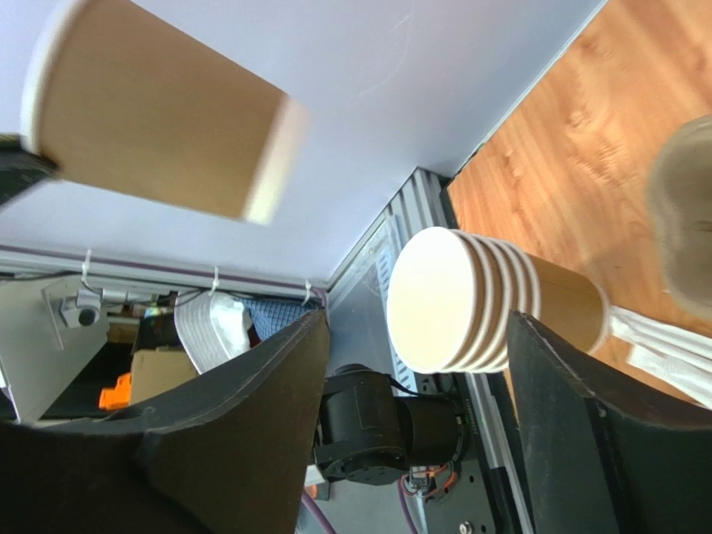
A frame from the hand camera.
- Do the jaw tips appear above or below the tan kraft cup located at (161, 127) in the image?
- Below.
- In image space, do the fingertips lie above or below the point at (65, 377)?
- Above.
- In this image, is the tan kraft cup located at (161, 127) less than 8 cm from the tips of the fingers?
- No.
